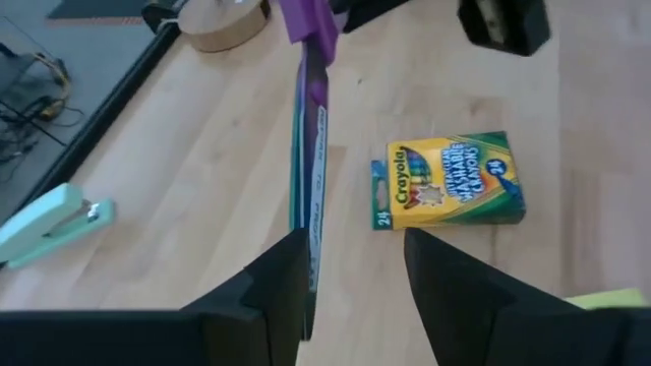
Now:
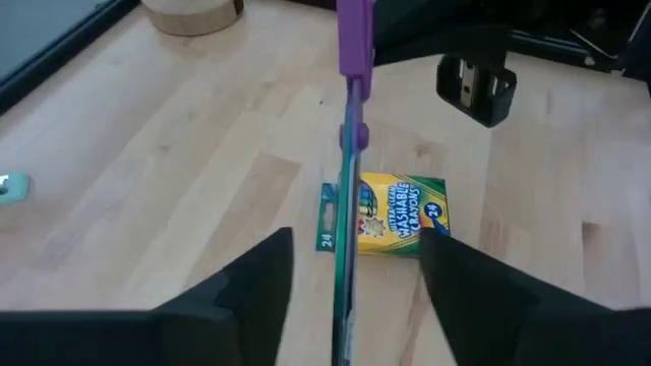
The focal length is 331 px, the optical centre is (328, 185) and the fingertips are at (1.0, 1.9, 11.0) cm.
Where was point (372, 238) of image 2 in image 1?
[430, 208]
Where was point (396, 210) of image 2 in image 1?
[453, 174]
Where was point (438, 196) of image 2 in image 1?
[501, 151]
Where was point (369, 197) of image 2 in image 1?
[421, 165]
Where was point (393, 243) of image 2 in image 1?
[453, 210]
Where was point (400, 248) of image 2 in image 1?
[462, 214]
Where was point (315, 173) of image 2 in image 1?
[364, 152]
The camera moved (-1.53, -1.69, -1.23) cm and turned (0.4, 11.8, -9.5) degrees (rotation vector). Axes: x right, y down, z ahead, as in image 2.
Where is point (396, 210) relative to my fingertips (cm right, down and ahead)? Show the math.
Same point in image 1: (453, 174)
Lens distortion: small
Without the rotation = (453, 174) rotated by (-0.4, -11.8, 9.5) degrees = (380, 191)
Shift in y = 191 - 210 = -19 px
Pixels from centre = 191 - 185 = 6 px
Depth = (focal length · move down - pixels from centre · move ahead) / shift = (331 · (-1.69) - 6 · (-1.23)) / (-19) = (-559.39 - (-7.38)) / (-19) = -552.01 / (-19) = 29.1 cm
Right of the camera = (x - centre x) · depth / focal length = (396 - 328) · 29.1 / 331 = 6.0 cm
Down from the camera = (y - centre y) · depth / focal length = (210 - 185) · 29.1 / 331 = 2.2 cm
From the fingertips = (right, down, depth) - fingertips = (6.0, 2.2, 29.1) - (1.0, 1.9, 11.0) = (5.0, 0.3, 18.1) cm
Between the fingers? no
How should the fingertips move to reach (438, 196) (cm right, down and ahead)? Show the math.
Same point in image 1: (501, 151)
Lens distortion: small
Without the rotation = (501, 151) rotated by (-0.4, -11.8, 9.5) degrees = (425, 177)
Shift in y = 177 - 196 = -19 px
Pixels from centre = 177 - 185 = -8 px
Depth = (focal length · move down - pixels from centre · move ahead) / shift = (331 · (-1.69) - (-8) · (-1.23)) / (-19) = (-559.39 - 9.84) / (-19) = -569.23 / (-19) = 30.0 cm
Right of the camera ≈ 10.1 cm
Down from the camera ≈ 1.0 cm
From the fingertips = (right, down, depth) - fingertips = (10.1, 1.0, 30.0) - (1.0, 1.9, 11.0) = (9.1, -0.9, 19.0) cm
Between the fingers? no
